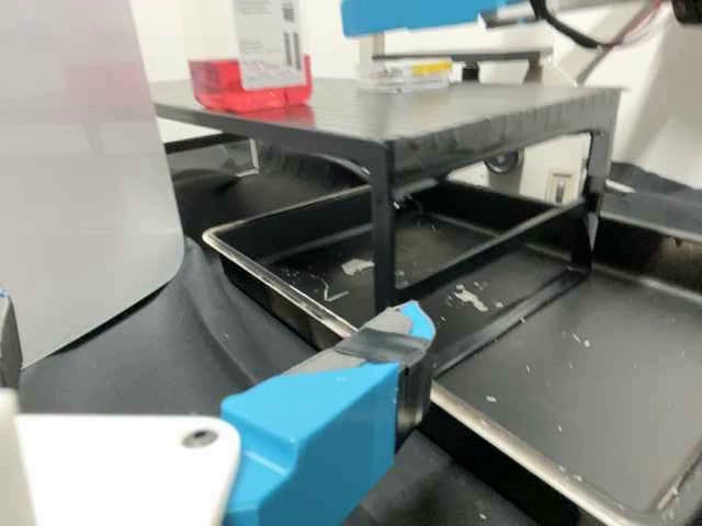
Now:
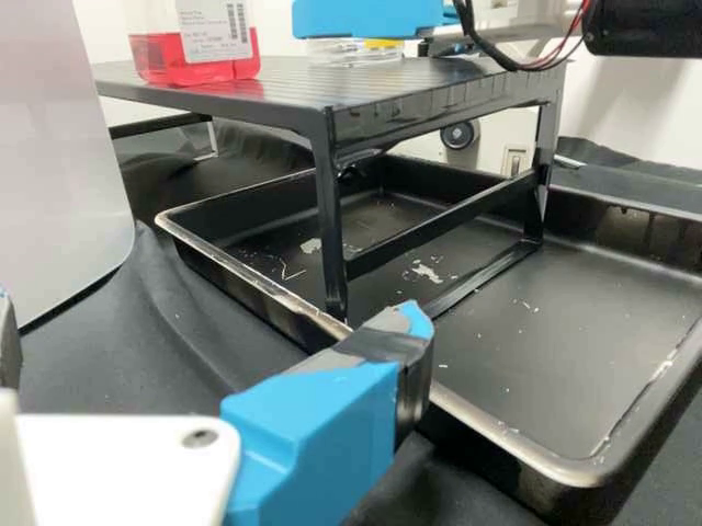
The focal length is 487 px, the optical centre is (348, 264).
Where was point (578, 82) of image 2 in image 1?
[626, 107]
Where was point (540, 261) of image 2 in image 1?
[588, 292]
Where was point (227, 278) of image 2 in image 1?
[271, 298]
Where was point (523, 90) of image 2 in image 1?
[578, 119]
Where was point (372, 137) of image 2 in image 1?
[429, 168]
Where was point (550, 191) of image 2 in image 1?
[600, 219]
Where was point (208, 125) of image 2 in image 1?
[251, 142]
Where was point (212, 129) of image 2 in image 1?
[254, 147]
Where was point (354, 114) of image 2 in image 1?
[414, 147]
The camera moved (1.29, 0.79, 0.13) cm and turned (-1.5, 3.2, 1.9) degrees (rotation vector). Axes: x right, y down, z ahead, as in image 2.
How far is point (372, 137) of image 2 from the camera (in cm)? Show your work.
In image 1: (429, 168)
Lens distortion: small
With the camera's turn undone = (429, 168) rotated by (1.5, -3.2, -1.9) degrees = (398, 153)
Shift in x = 398 - 372 = 26 px
Pixels from centre = 398 - 348 = 50 px
Depth = (focal length * move right - pixels from centre * move ahead) / shift = (487 * 1.29 - 50 * 0.13) / 26 = (628.23 - 6.5) / 26 = 621.73 / 26 = 23.9 cm
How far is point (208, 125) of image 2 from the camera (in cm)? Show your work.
In image 1: (251, 142)
Lens distortion: small
With the camera's turn undone = (251, 142) rotated by (1.5, -3.2, -1.9) degrees = (217, 130)
Shift in x = 217 - 208 = 9 px, too small to triangulate
Depth by eye ≈ 83.4 cm
